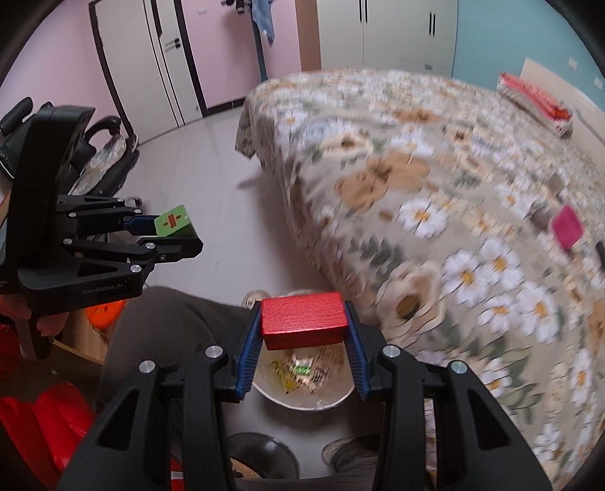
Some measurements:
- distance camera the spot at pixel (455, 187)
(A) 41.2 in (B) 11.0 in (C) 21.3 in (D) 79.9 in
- (B)
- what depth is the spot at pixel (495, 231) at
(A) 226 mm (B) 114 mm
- (A)
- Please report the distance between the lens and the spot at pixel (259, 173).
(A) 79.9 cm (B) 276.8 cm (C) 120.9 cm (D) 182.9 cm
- (C)
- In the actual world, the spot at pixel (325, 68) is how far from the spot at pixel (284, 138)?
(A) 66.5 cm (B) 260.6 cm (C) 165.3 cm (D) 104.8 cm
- (C)
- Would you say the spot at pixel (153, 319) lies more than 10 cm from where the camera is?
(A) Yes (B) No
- (A)
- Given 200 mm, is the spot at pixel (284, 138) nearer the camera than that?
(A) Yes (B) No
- (B)
